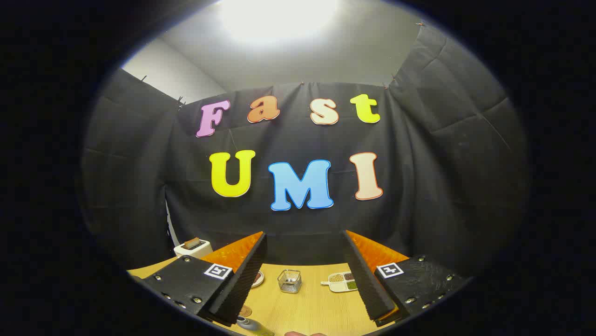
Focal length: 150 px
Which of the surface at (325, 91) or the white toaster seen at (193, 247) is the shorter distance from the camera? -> the white toaster seen at (193, 247)
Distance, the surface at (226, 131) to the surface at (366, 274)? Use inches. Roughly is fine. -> 42 in
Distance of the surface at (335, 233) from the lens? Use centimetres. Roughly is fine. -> 75 cm
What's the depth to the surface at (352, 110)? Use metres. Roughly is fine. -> 0.89 m
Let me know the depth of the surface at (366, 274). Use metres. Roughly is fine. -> 0.07 m
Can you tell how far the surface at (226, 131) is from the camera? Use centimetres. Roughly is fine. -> 90 cm
